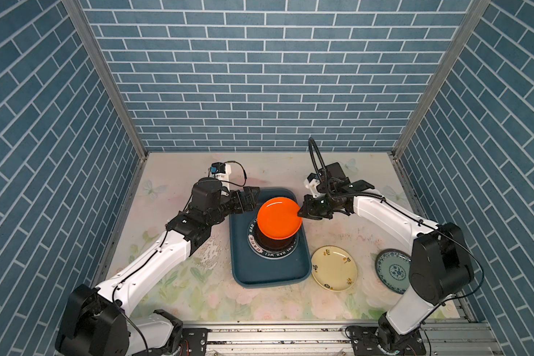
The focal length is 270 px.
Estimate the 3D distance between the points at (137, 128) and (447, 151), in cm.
124.5
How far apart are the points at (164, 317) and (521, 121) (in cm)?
102.8
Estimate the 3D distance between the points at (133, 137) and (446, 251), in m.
1.201
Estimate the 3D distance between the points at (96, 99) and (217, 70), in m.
0.442
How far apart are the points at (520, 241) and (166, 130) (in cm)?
125.8
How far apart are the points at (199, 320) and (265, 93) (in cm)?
82.3
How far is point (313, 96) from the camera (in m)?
1.059
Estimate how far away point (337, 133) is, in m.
1.207
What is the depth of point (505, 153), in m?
0.729
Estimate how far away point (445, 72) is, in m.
0.958
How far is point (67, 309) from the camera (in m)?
0.418
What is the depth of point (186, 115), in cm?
113.7
